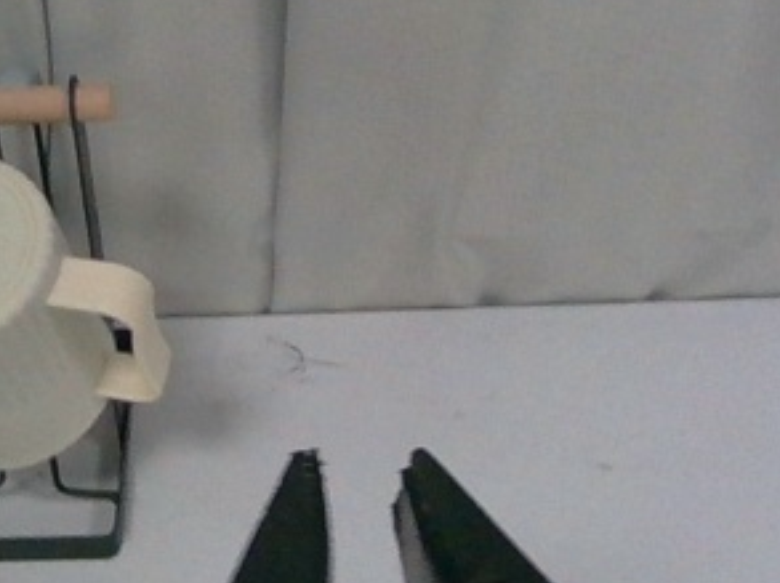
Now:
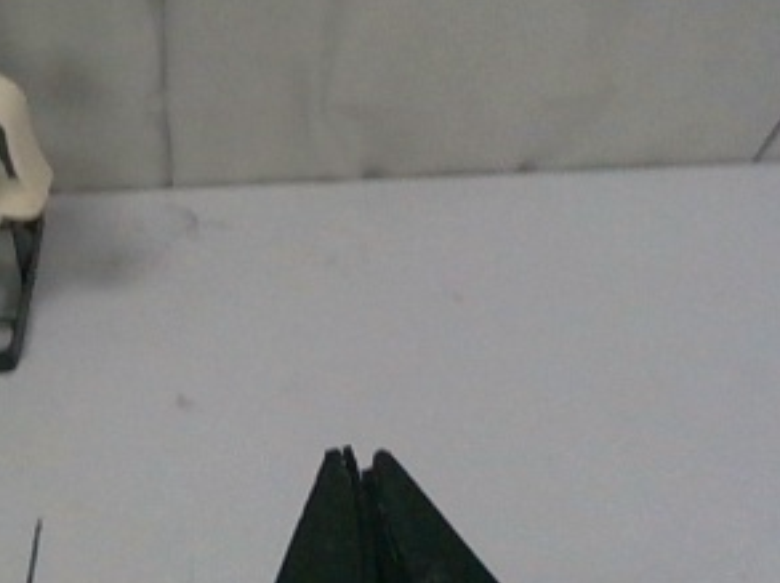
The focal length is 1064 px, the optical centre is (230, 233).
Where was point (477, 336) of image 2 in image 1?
[632, 518]
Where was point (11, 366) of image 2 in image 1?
[114, 549]
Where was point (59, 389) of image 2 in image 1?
[169, 580]
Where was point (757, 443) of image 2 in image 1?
out of view
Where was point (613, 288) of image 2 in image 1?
[777, 456]
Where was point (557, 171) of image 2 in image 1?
[695, 301]
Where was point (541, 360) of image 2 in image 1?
[709, 552]
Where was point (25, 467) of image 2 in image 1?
out of view
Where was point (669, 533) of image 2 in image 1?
out of view
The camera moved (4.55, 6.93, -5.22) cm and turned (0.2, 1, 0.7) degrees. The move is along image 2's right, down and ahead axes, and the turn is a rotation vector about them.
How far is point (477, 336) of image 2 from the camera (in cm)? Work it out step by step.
Same point in image 1: (632, 518)
Lens distortion: small
Corrected for the turn = (632, 518) rotated by (-0.2, -1, -0.7) degrees = (615, 515)
Shift in y = 515 - 336 = 179 px
Pixels from centre = 515 - 233 = 282 px
Depth = (focal length × move down - pixels from centre × move ahead) / shift = (1064 × 6.93 - 282 × (-5.22)) / 179 = (7373.52 - (-1472.04)) / 179 = 8845.56 / 179 = 49.4 cm
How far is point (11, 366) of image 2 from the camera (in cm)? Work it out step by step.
Same point in image 1: (114, 549)
Lens distortion: small
Corrected for the turn = (114, 549) rotated by (-0.2, -1, -0.7) degrees = (99, 555)
Shift in y = 555 - 366 = 189 px
Pixels from centre = 555 - 233 = 322 px
Depth = (focal length × move down - pixels from centre × move ahead) / shift = (1064 × 6.93 - 322 × (-5.22)) / 189 = (7373.52 - (-1680.84)) / 189 = 9054.36 / 189 = 47.9 cm
